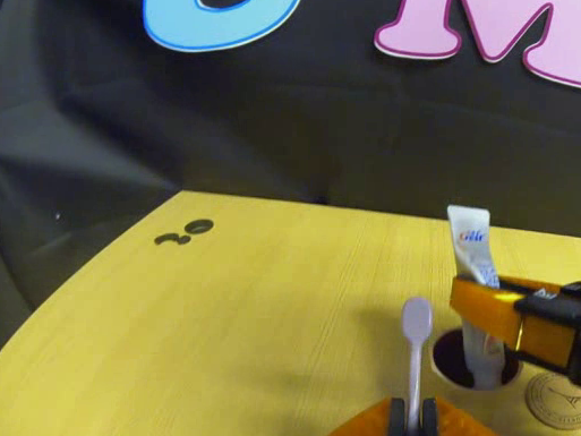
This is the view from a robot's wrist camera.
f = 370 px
Query: Given 30 centimetres, is the white plastic toothbrush at (416, 322) nearer the camera than that?
Result: Yes
Query: Work out which of the yellow wood-grain table at (170, 361) and the round tan coaster at (563, 399) is closer to the camera.
Result: The round tan coaster
Query: How far is pixel (321, 288) from where the picture was taken? A rough figure will do. Write numbers in words.
Result: Forty-seven centimetres
Query: does the camera sit more than 100 centimetres from pixel (548, 181)
Result: No
Query: So how far away from us is pixel (139, 349) in this picture? A rough figure will do. Write numbers in words.
Result: Thirty-eight centimetres
Query: Give the depth of pixel (239, 199) relative to the camera. A rough figure will do. Write numbers in words.
Result: Seventy-two centimetres
